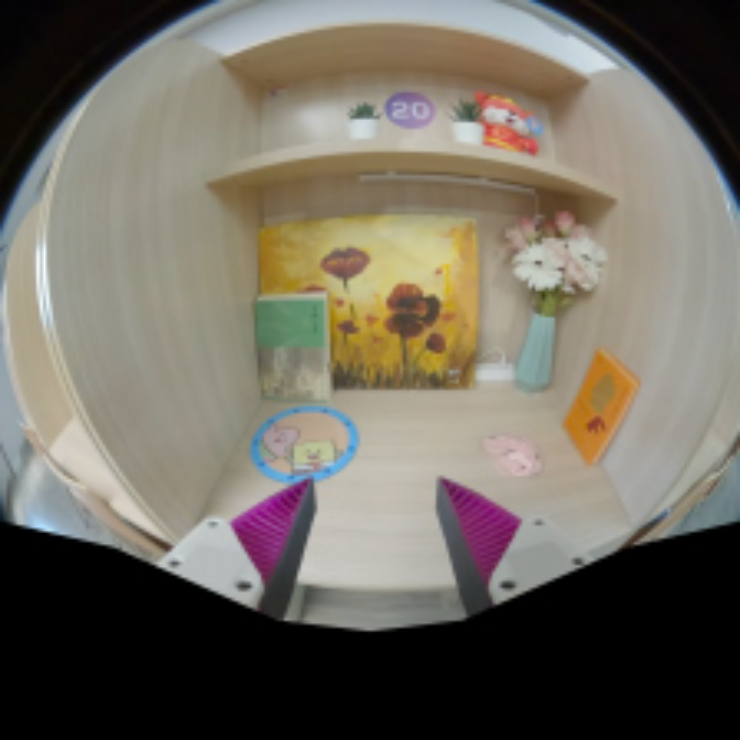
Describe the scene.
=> A pale wooden desk nook has a shelf holding two small potted plants, a purple sign and a red plush figure. Below it are a yellow painting, a greenish book, a vase of pink and white flowers and an orange book-like item. A round cartoon mat and a small pink item lie on the desk, with two gripper fingers in front.
So is the greenish book at (295, 341) further from the camera than 300 millimetres, would you say? Reply YES or NO.
=> YES.
From where this photo was taken, how far away is the orange card at (599, 404)? Reply in plain English.
=> The distance between the lens and the orange card at (599, 404) is 406 millimetres.
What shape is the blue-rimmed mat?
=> Round
Check whether the distance from the camera to the surface at (530, 546) exceeds 40 millimetres. Reply YES or NO.
=> YES.
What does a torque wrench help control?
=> How tightly a bolt is turned
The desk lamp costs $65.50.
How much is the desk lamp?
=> $65.50
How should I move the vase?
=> Grip it gently and keep it upright.
Depth reading at the flower painting at (371, 298)? Reply in plain English.
=> The flower painting at (371, 298) has a depth from the camera of 620 millimetres.
